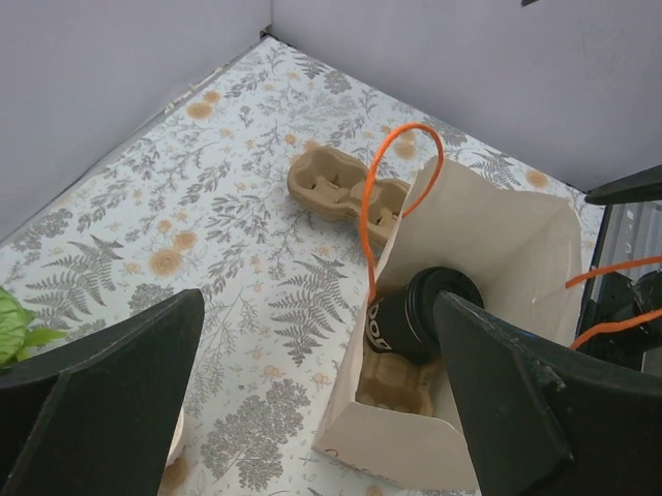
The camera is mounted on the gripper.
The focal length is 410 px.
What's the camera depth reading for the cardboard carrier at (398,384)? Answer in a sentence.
I'd say 448 millimeters.

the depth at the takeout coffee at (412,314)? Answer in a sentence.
It's about 394 millimeters away.

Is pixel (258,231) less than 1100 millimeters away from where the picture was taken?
yes

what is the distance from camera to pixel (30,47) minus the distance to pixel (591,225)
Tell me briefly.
-210 millimeters.

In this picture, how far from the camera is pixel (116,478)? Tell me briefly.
Estimated at 89 millimeters.

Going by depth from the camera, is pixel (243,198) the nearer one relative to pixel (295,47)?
yes

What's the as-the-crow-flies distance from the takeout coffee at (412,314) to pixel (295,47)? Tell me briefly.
Straight line: 683 millimeters.

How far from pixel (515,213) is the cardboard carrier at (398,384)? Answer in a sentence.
The distance is about 226 millimeters.

